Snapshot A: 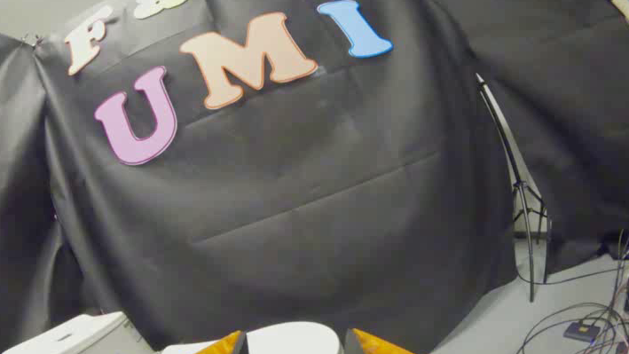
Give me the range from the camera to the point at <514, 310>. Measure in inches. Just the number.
24.3
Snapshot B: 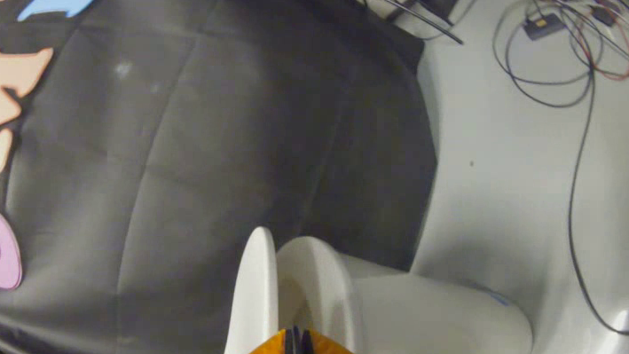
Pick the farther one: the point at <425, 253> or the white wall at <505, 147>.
point at <425, 253>
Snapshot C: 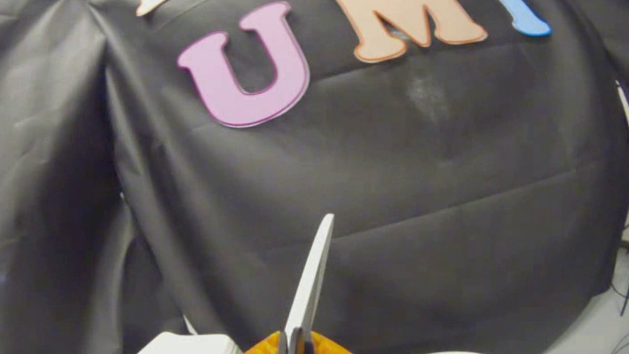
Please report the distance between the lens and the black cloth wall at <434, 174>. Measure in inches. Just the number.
20.4
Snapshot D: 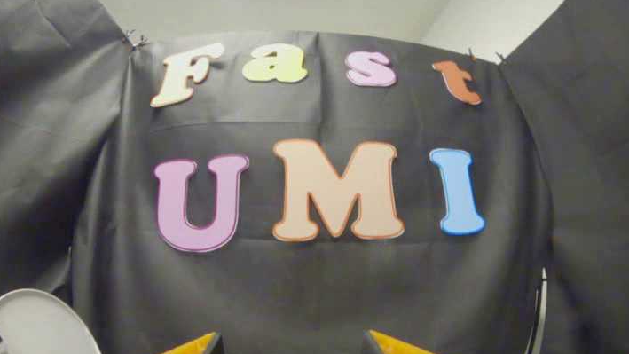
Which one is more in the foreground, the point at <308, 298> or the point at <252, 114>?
point at <308, 298>
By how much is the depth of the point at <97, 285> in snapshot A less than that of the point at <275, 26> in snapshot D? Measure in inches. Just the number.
89.8
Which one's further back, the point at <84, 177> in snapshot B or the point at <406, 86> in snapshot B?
point at <406, 86> in snapshot B
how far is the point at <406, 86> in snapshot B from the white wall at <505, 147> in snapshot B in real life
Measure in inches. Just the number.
10.6
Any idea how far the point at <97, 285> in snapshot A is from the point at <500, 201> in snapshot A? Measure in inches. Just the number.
50.4
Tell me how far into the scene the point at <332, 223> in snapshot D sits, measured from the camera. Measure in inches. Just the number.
27.9
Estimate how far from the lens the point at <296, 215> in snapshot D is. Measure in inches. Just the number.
28.3
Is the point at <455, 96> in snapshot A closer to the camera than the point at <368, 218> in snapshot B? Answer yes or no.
no
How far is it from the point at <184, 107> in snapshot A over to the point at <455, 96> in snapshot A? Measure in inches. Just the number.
31.7
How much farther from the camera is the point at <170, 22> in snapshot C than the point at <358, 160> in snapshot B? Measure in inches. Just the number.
3.5
